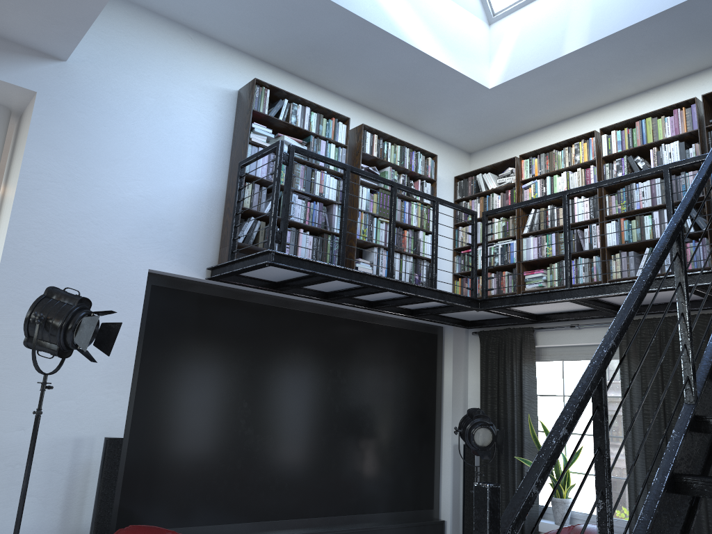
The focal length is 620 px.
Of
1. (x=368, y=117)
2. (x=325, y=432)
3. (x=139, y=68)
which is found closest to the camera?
(x=139, y=68)

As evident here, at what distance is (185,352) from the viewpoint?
191 inches

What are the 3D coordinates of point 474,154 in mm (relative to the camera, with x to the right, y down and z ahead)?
(1410, -1050, 7327)

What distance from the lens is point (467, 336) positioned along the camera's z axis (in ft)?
22.3

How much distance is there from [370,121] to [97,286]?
10.6ft

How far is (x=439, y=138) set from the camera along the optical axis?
276 inches

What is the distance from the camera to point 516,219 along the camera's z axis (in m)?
6.27

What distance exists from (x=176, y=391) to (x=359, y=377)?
1.83 metres

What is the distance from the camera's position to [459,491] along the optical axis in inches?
249

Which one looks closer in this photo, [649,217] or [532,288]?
[649,217]

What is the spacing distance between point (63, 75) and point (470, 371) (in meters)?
4.80

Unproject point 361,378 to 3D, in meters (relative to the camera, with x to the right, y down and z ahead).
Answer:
(0.06, 1.31, 5.91)

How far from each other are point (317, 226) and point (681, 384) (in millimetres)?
3236

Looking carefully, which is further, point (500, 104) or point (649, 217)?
point (500, 104)

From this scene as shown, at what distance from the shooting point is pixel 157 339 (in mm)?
4717

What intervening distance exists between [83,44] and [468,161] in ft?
14.3

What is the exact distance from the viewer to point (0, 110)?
4.56 metres

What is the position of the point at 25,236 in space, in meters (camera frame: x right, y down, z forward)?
(-2.23, -0.04, 4.15)

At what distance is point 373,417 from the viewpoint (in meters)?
5.92

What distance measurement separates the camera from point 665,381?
4.99 meters

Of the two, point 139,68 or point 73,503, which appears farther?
point 139,68

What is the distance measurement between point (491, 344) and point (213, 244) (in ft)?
10.2

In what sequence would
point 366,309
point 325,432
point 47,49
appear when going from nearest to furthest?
1. point 47,49
2. point 325,432
3. point 366,309
